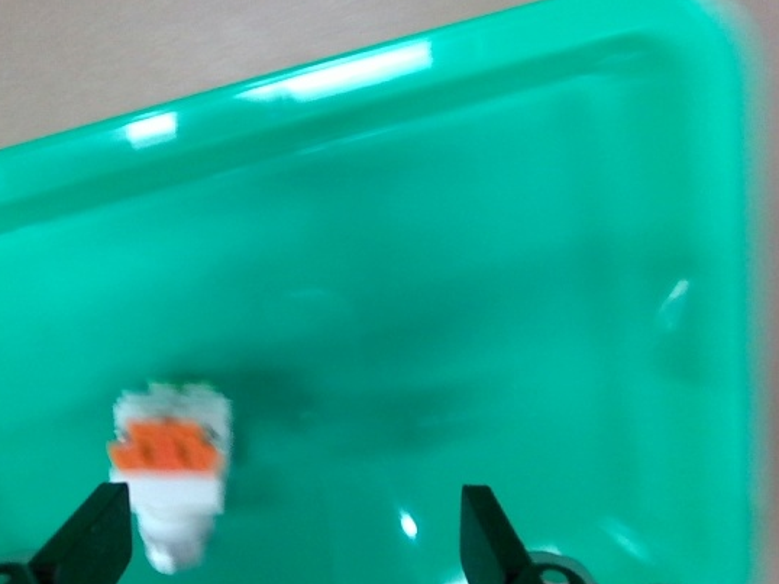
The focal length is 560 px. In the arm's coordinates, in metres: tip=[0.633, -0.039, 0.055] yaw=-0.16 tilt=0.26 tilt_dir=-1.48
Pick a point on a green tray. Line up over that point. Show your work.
Green tray: at (445, 220)
Spot straight below the gripper: (296, 393)
Error right in the picture ≈ 0.056 m
Error up in the picture ≈ 0.067 m
Picture right, in the arm's axes = (cos(yaw), sin(yaw)) = (cos(-0.16), sin(-0.16)) = (0.987, -0.159)
Picture up, in the arm's axes = (-sin(yaw), cos(yaw)) = (0.159, 0.987)
Move = error right × picture right + error up × picture up = 0.056 × (0.987, -0.159) + 0.067 × (0.159, 0.987) = (0.066, 0.057) m
Goal = tip + move = (0.633, -0.039) + (0.066, 0.057) = (0.699, 0.018) m
Length of the move = √(0.066² + 0.057²) = 0.087 m
Lined up before moving (within 0.02 m)? 0.087 ≥ 0.02, so no
